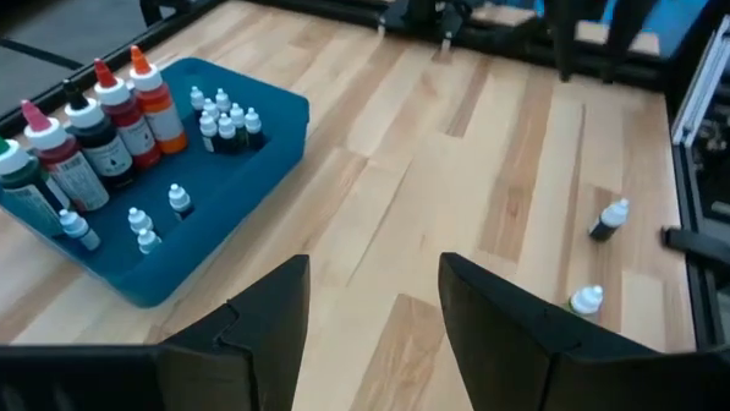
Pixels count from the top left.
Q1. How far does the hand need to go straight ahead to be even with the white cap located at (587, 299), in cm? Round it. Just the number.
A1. 16

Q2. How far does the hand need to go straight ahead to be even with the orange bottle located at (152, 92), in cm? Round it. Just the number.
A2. 32

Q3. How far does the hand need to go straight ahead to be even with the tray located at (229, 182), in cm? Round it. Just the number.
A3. 24

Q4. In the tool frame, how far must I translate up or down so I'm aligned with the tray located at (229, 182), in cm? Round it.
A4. 5 down

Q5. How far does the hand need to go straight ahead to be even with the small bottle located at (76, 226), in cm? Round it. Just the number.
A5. 22

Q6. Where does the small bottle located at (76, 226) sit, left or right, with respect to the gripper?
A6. left

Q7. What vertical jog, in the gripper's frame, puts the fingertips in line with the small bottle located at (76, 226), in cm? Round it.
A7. 8 down

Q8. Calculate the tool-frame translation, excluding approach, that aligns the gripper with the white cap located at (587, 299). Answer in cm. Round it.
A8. 18 to the right, 12 down

